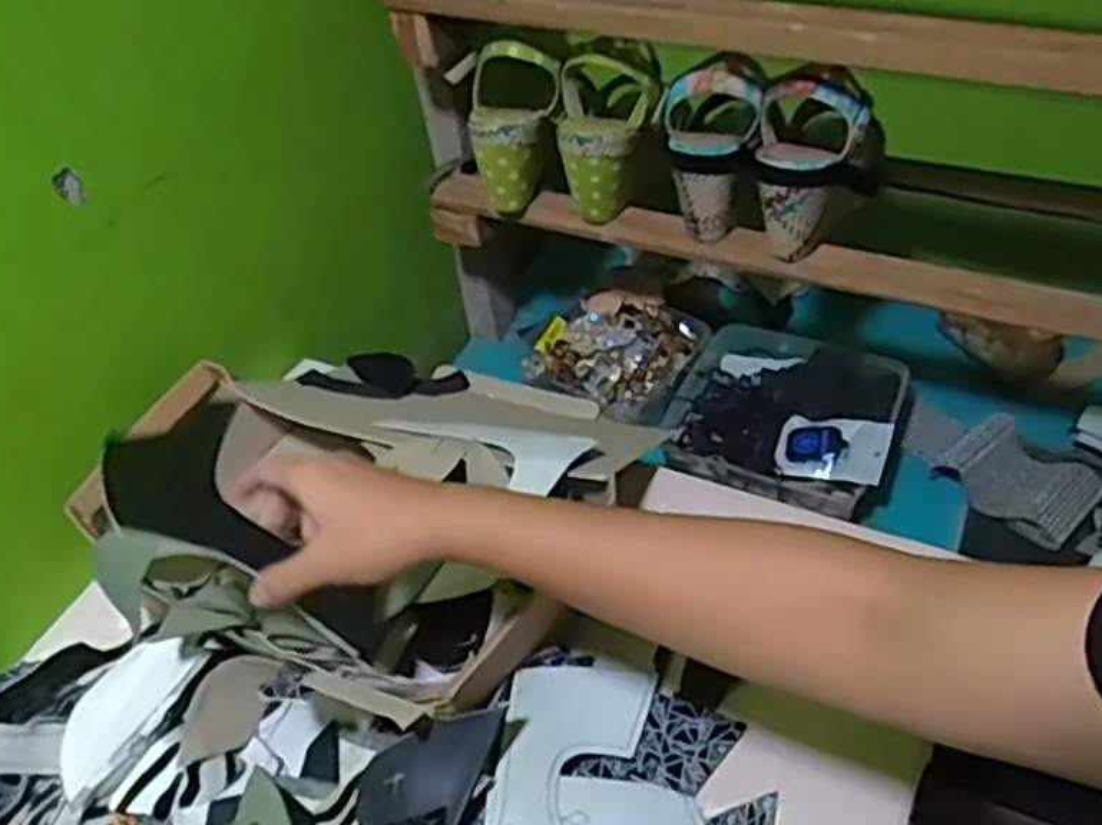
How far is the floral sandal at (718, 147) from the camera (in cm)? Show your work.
Opposite edges: (739, 54), (691, 237)
Actual span ≈ 15.3 cm
Span in pixels = √((739 − 691)² + (237 − 54)²) = 189 px
Focal length ≈ 980 px
Depth = focal length × actual span ÷ span in pixels = 980 × 15.3 ÷ 189 = 79.3 cm
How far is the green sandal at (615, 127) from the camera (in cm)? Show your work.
Opposite edges: (633, 62), (585, 222)
Actual span ≈ 14.0 cm
Span in pixels = √((633 − 585)² + (222 − 62)²) = 167 px
Depth = focal length × actual span ÷ span in pixels = 980 × 14.0 ÷ 167 = 82.2 cm
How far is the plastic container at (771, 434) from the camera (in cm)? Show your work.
Opposite edges: (681, 384), (897, 448)
Actual span ≈ 21.6 cm
Span in pixels = √((897 − 681)² + (448 − 384)²) = 225 px
Depth = focal length × actual span ÷ span in pixels = 980 × 21.6 ÷ 225 = 94.1 cm
